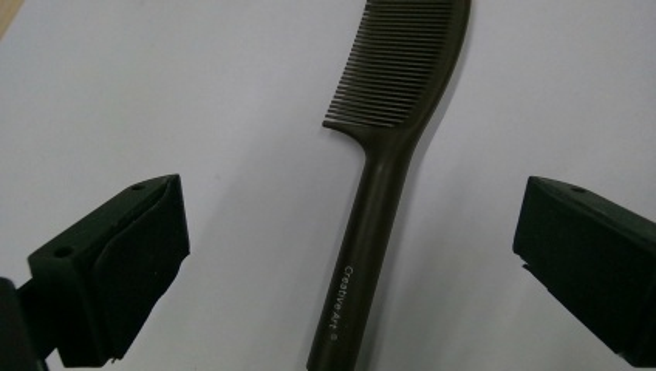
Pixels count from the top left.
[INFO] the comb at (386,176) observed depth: 14.4 cm
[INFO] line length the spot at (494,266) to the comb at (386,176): 5.8 cm
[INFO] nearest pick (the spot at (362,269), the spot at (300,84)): the spot at (362,269)
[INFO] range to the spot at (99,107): 21.4 cm
